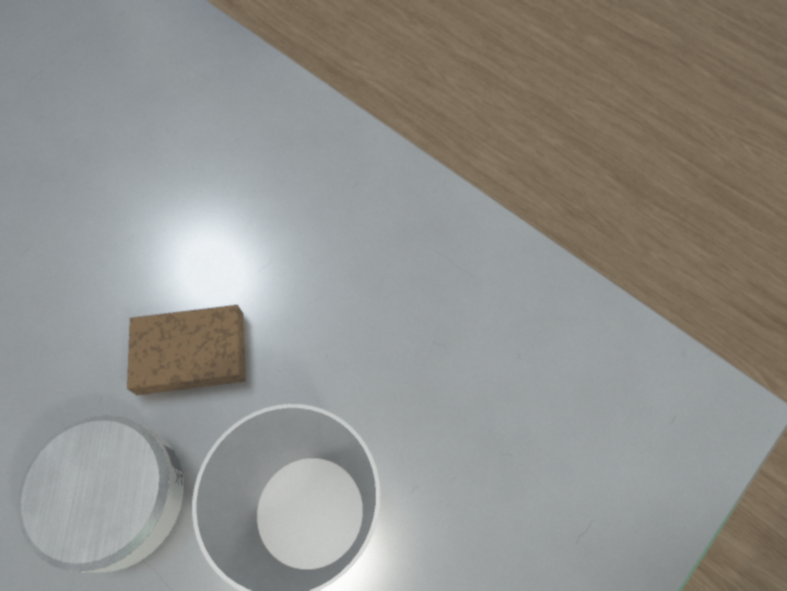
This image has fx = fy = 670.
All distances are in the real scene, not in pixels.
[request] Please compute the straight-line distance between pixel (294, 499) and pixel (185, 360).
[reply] about 4 inches
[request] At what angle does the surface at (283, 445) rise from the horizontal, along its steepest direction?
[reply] about 79°
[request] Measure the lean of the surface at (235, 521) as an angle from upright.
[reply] about 11°
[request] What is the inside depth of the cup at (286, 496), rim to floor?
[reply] about 3 inches
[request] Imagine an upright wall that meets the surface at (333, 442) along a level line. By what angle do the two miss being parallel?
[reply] about 10°
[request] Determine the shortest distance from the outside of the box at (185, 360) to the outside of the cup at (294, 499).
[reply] about 2 inches
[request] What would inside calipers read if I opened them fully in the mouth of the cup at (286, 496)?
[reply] about 3 inches
